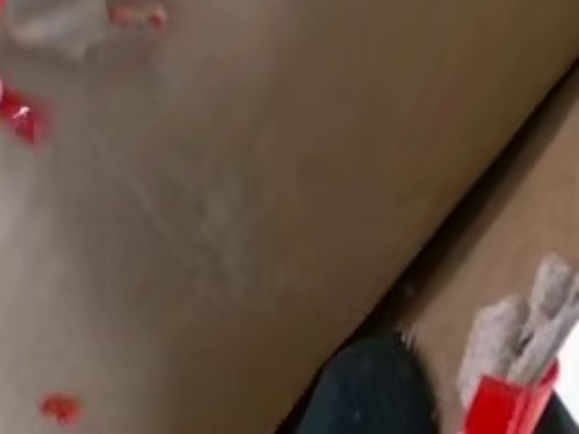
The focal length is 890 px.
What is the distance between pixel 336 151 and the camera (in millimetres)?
89

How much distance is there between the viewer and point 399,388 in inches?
2.79

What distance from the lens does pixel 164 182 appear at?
0.279 ft

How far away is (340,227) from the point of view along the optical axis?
9.3 centimetres

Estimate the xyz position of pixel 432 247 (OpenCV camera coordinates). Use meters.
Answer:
(0.016, 0.003, 0.098)

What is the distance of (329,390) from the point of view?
72 mm

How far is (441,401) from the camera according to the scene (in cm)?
6.9

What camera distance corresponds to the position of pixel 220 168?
0.086 m

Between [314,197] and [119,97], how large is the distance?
2.2 cm

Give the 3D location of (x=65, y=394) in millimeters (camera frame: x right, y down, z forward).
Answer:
(-23, 19, 92)

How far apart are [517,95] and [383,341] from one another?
0.103 ft

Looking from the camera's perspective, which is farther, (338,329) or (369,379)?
(338,329)

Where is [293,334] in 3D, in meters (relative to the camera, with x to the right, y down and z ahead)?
(0.001, 0.013, 0.096)

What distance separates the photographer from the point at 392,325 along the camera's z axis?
0.314 ft

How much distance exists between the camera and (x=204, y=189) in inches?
3.40

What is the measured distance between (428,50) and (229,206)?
2.5 cm

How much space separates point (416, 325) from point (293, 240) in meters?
0.015
